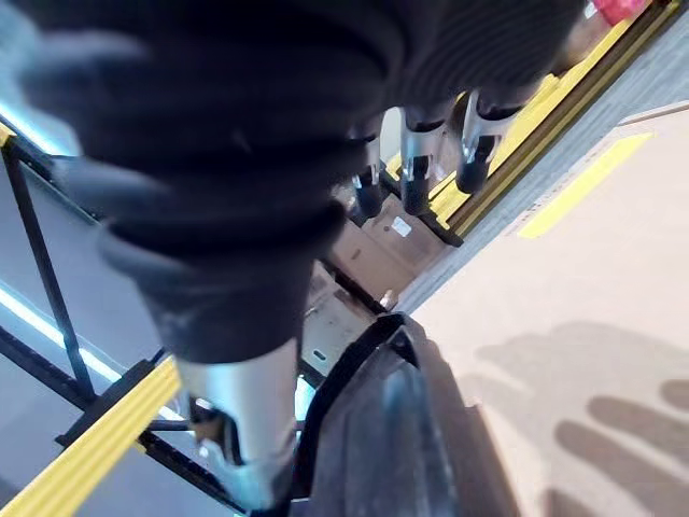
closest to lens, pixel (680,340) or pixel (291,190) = pixel (291,190)
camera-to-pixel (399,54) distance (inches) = 2.6
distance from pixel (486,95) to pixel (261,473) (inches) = 5.1
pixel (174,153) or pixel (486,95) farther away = pixel (486,95)
